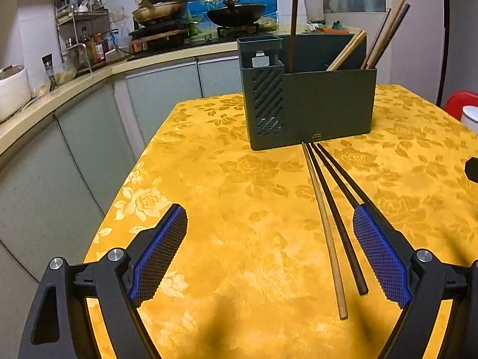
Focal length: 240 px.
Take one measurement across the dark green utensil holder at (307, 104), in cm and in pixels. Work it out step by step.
Physical size ~ 16.8 cm
Opposite edges: (304, 34), (316, 141)
Size in the image = sqrt((316 - 304)**2 + (141 - 34)**2) = 108 px
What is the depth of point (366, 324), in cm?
12.9
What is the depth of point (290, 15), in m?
1.391
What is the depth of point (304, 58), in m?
0.343
